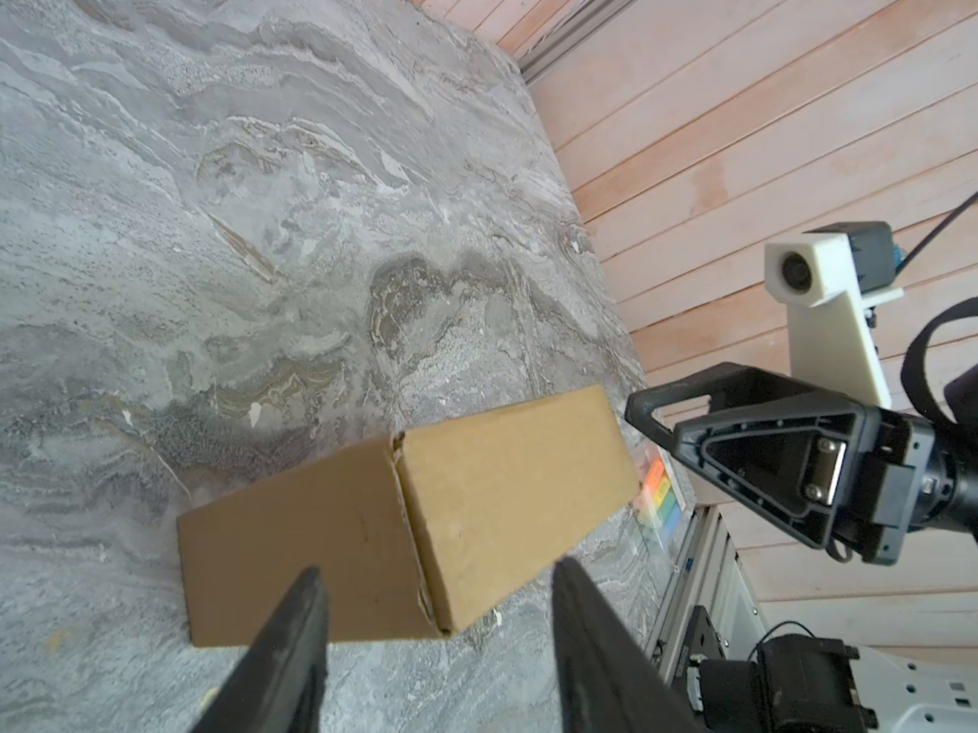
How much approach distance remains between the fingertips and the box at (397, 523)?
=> 0.031 metres
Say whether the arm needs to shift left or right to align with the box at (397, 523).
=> Left
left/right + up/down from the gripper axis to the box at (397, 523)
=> 0.012 metres to the left and 0.021 metres down
